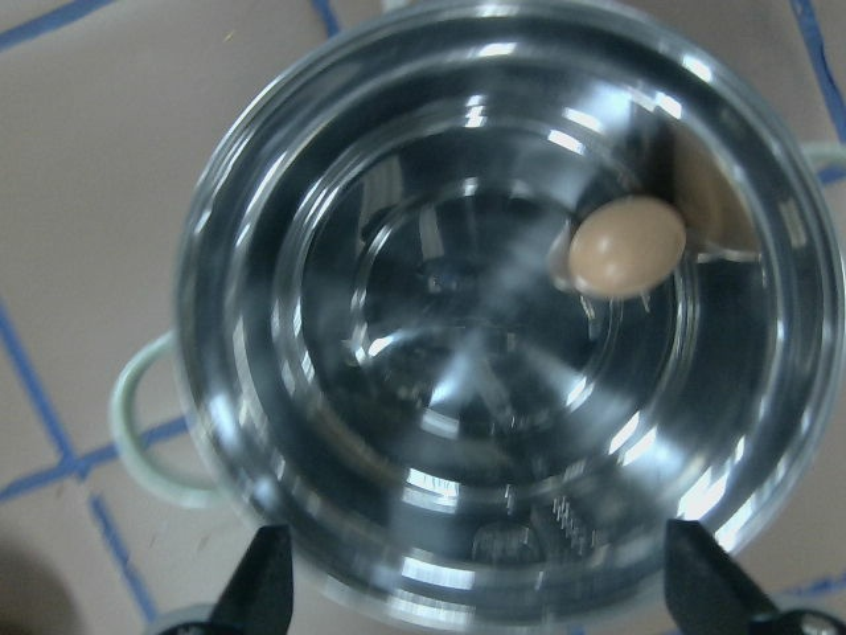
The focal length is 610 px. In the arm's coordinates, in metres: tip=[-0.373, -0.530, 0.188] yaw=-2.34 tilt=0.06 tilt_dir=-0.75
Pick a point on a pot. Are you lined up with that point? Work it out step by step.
Pot: pixel (477, 439)
Spot straight below the gripper: (454, 418)
Offset right in the picture: about 0.012 m
Offset up in the picture: about -0.011 m
Picture right, in the arm's axes = (cos(yaw), sin(yaw)) = (cos(-2.34), sin(-2.34)) = (-0.696, -0.718)
Picture up, in the arm's axes = (-sin(yaw), cos(yaw)) = (0.718, -0.696)
Move = offset right * picture right + offset up * picture up = 0.012 * (-0.696, -0.718) + (-0.011) * (0.718, -0.696) = (-0.016, -0.001) m
Target = tip + move = (-0.373, -0.530) + (-0.016, -0.001) = (-0.389, -0.531) m
Length of the move = sqrt((-0.016)^2 + (-0.001)^2) = 0.016 m
Lined up (within 0.02 m)? 0.016 < 0.02, so yes
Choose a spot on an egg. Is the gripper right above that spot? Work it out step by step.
Egg: pixel (627, 245)
Spot straight below the gripper: (454, 418)
Offset right in the picture: about 0.077 m
Offset up in the picture: about 0.083 m
Picture right, in the arm's axes = (cos(yaw), sin(yaw)) = (cos(-2.34), sin(-2.34)) = (-0.696, -0.718)
Picture up, in the arm's axes = (-sin(yaw), cos(yaw)) = (0.718, -0.696)
Move = offset right * picture right + offset up * picture up = 0.077 * (-0.696, -0.718) + 0.083 * (0.718, -0.696) = (0.006, -0.113) m
Target = tip + move = (-0.373, -0.530) + (0.006, -0.113) = (-0.367, -0.643) m
Length of the move = sqrt(0.006^2 + (-0.113)^2) = 0.113 m
Lined up (within 0.02 m)? 0.113 >= 0.02, so no
